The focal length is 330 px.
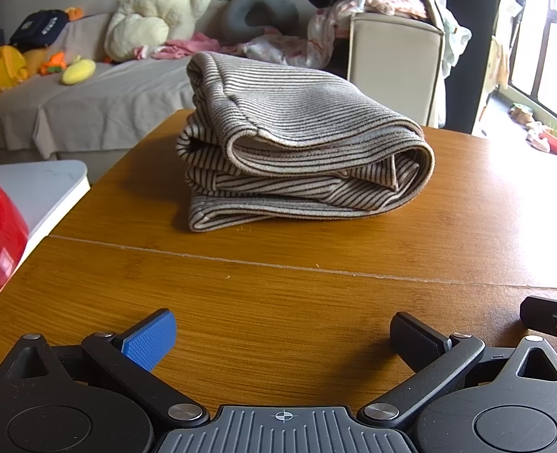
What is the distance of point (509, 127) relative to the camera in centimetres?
218.1

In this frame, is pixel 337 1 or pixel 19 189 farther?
pixel 337 1

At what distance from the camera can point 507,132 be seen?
6.803 feet

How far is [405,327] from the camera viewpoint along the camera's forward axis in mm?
122

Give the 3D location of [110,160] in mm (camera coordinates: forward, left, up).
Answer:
(1048, 584, 233)

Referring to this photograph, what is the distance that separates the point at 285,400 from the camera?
12.4cm

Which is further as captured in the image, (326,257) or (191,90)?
(191,90)

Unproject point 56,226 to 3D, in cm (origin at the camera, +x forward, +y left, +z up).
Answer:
(21.5, 17.0, 0.2)

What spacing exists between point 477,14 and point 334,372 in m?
1.439

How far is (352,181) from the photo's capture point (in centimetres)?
21.7

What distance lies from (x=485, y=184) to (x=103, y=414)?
326 mm

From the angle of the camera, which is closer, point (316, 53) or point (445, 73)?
point (316, 53)

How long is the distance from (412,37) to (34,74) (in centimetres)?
178.3

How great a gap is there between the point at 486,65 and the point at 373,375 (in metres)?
1.468

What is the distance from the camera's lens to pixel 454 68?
43.18 inches

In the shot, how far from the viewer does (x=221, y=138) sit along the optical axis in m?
0.176

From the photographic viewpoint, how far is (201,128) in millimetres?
194
